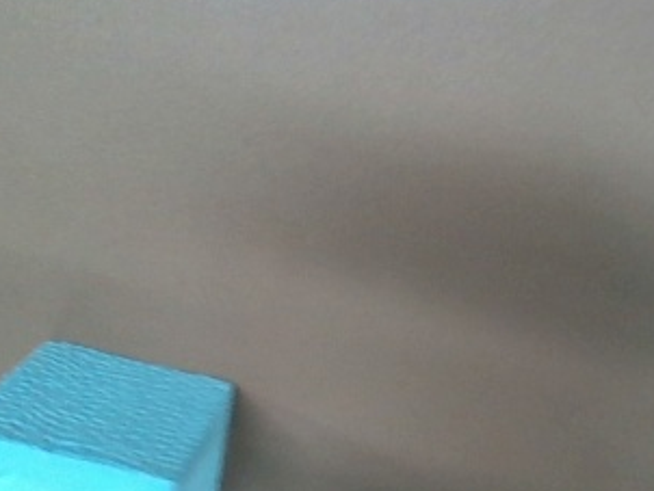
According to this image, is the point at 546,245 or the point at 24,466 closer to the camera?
the point at 24,466

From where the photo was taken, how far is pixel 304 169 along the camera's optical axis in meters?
0.240

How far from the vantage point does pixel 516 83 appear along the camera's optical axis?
226 mm

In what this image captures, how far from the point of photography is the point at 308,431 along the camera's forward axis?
0.262 m

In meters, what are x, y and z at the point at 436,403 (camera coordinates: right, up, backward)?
(0.034, -0.049, -0.253)

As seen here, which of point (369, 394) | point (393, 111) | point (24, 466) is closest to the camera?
point (24, 466)

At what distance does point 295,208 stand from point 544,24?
83 millimetres

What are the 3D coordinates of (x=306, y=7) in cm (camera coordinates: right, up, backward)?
(-0.5, 6.2, -22.9)

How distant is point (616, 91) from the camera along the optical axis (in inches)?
8.78

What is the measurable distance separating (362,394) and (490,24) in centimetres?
11.2

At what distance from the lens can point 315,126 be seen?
237 millimetres

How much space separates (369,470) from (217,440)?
0.166 feet

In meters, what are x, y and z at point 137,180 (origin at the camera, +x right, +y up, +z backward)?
(-0.054, 0.018, -0.248)

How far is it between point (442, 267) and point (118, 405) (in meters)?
0.100

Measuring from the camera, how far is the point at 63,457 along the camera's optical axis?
206 mm

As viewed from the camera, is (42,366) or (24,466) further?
(42,366)

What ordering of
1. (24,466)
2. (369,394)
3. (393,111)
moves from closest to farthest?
(24,466)
(393,111)
(369,394)

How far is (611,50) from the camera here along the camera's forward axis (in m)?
0.221

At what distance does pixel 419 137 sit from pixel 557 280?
5.7 cm

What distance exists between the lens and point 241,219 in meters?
0.247

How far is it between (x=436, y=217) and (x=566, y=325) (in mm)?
50

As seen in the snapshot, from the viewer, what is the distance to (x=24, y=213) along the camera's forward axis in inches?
10.05

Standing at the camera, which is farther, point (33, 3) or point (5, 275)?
point (5, 275)
